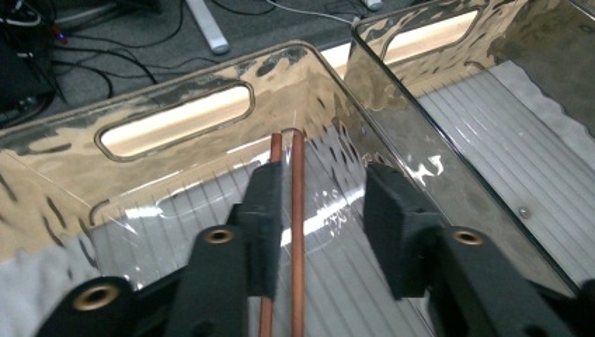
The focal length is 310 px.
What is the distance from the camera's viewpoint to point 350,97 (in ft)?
0.478

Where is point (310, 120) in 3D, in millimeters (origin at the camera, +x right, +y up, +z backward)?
(9, 32, -201)

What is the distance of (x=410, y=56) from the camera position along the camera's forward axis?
0.221 meters

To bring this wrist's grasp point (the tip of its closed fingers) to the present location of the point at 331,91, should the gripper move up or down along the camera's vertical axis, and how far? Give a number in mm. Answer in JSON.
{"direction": "up", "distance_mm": 48}

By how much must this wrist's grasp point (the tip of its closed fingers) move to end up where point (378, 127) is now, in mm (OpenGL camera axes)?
(27, 26, -24)

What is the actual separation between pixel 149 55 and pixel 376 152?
128.0 centimetres

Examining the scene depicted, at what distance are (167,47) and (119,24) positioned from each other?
0.825 feet

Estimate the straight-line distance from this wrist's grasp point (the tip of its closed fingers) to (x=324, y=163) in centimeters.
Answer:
9.4

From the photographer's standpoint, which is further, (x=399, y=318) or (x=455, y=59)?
(x=455, y=59)

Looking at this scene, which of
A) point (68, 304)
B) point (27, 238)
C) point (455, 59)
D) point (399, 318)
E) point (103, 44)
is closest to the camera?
point (68, 304)

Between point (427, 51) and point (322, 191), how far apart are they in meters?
0.133

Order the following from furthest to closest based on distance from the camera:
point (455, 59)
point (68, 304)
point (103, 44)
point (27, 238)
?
point (103, 44), point (455, 59), point (27, 238), point (68, 304)

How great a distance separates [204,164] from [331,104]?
94 mm

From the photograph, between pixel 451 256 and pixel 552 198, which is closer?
pixel 451 256

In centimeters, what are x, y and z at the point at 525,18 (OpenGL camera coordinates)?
(17.8, 11.7, -23.6)

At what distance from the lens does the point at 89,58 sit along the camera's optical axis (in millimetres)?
1159

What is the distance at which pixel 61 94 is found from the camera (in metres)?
1.061

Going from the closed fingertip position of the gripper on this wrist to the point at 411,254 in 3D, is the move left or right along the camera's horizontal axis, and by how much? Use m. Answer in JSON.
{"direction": "right", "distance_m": 0.019}

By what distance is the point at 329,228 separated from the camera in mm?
189

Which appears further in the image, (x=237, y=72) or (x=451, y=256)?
(x=237, y=72)

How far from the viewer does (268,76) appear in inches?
6.72

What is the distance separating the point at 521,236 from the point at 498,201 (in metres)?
0.015

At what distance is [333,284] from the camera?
174 mm

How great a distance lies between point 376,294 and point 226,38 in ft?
4.164

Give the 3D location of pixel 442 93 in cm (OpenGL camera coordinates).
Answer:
(11.9, 6.2, -25.0)

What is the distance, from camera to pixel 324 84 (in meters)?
0.163

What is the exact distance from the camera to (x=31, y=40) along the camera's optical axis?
3.312 ft
